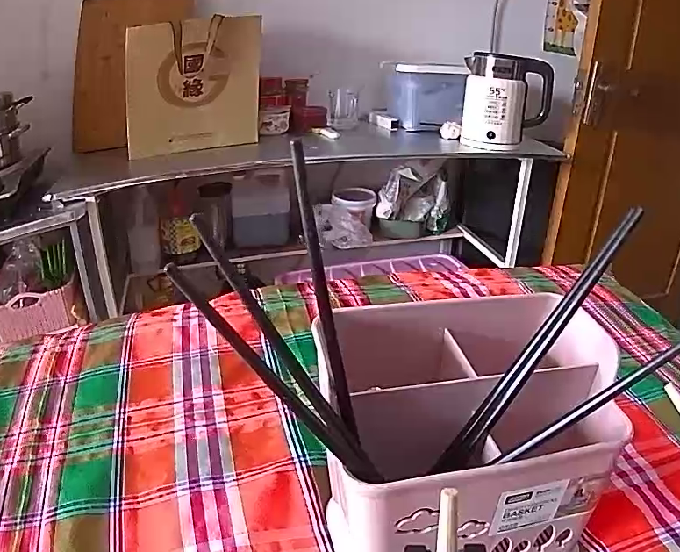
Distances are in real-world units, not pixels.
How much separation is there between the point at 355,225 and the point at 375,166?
0.704 feet

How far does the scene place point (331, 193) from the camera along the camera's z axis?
5.369 ft

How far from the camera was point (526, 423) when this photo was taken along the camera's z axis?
268 millimetres

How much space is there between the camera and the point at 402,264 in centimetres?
156.4

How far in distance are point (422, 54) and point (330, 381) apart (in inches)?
60.23

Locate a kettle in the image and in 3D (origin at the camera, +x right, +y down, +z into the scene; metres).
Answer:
(499, 98), at (0.346, -0.432, 1.187)

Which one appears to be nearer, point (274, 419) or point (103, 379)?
point (274, 419)

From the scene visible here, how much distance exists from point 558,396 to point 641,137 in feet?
4.598

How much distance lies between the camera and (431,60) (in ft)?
5.132

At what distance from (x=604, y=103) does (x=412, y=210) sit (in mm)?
630

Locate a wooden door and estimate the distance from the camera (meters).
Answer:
(666,72), 1.284 meters

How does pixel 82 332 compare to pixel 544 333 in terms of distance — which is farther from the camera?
pixel 82 332

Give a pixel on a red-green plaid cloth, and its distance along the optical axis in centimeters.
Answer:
[104, 511], 32.5 centimeters

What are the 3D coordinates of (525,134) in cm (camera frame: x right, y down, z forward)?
(48.7, -41.4, 141.3)

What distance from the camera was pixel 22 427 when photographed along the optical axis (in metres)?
0.403

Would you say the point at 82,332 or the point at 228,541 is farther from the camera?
the point at 82,332

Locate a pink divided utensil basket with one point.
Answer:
(482, 502)

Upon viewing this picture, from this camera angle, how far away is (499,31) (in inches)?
61.78

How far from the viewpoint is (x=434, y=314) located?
0.952 feet

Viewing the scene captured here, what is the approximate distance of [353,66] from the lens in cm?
152.0

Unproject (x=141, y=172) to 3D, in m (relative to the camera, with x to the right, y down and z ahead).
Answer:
(-0.427, -0.240, 1.098)

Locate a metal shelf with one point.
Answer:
[316, 152]
